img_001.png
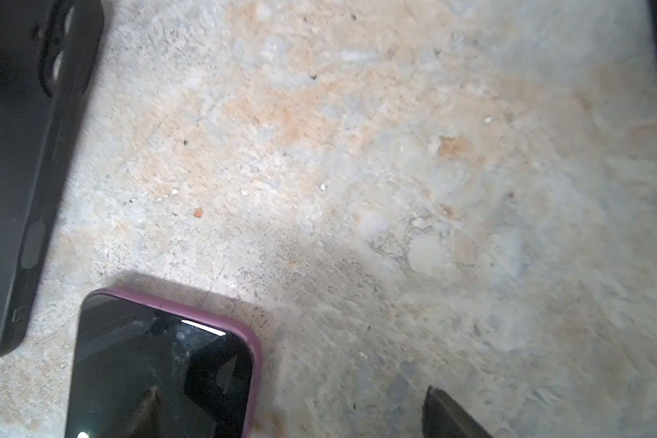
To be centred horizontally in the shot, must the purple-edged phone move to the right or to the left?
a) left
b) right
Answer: b) right
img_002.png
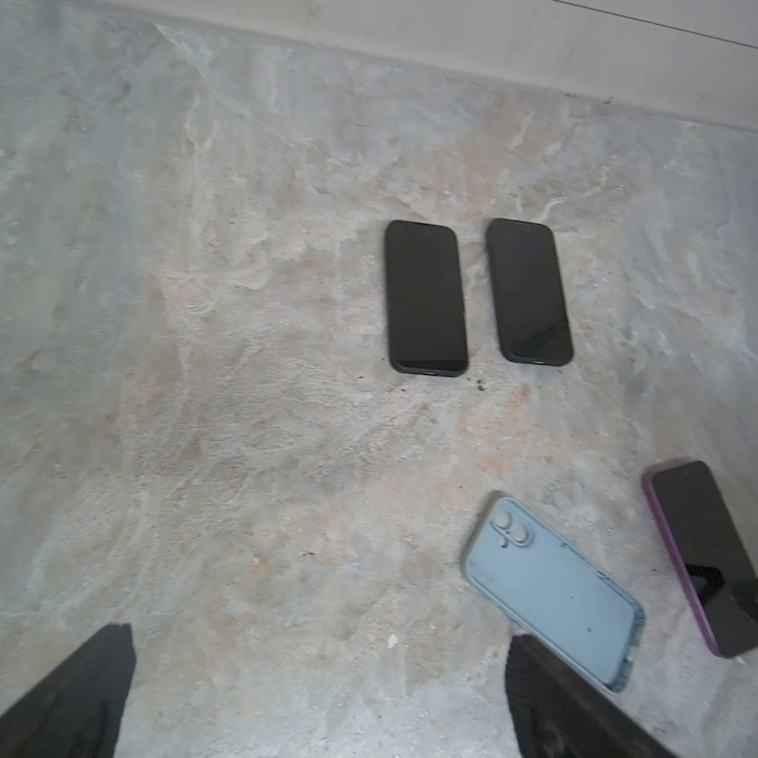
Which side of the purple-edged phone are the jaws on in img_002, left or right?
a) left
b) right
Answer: a) left
